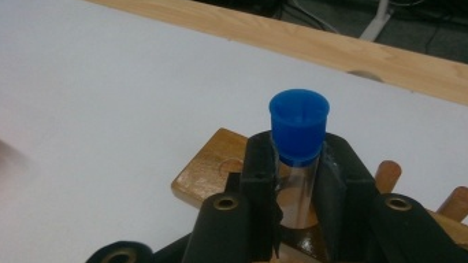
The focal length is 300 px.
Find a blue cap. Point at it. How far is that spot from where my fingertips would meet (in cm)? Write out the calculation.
Where the fingertips would meet: at (288, 159), depth ≈ 11.2 cm
Blue cap: at (299, 106), depth ≈ 7.8 cm
Forward = object depth - fingertip depth = 7.8 - 11.2 = -3.4 cm
Right of the fingertips ≈ 0.0 cm
Down from the fingertips ≈ -1.6 cm
Straight-line distance = sqrt(forward^2 + right^2 + down^2) = sqrt((-3.4)^2 + 0.0^2 + (-1.6)^2) = 3.8 cm
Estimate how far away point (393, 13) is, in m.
1.61
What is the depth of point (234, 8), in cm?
151.9
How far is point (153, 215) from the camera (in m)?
0.20
